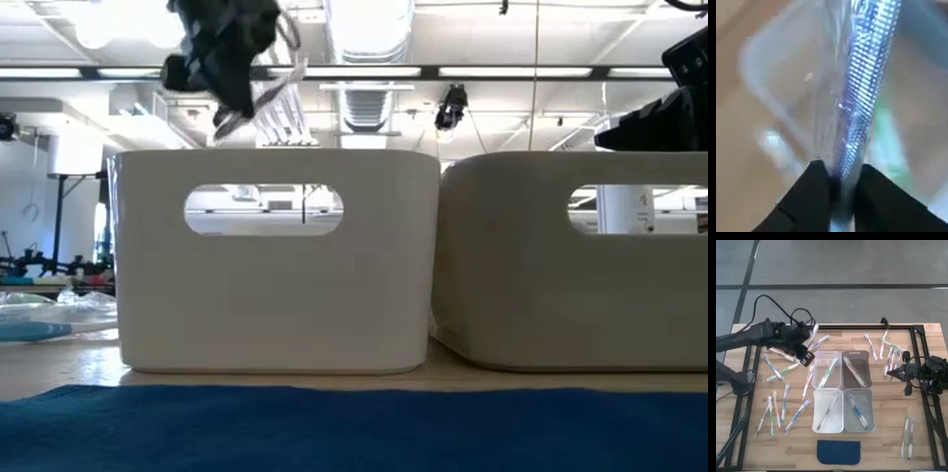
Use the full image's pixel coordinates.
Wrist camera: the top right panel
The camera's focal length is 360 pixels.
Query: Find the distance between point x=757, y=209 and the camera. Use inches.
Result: 12 in
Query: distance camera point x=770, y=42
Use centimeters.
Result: 33 cm
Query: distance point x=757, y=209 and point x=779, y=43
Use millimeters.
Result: 151 mm
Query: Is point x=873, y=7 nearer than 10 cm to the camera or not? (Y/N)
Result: Y
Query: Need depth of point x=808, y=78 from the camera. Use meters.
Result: 0.33 m
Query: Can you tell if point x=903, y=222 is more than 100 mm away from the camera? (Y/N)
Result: N
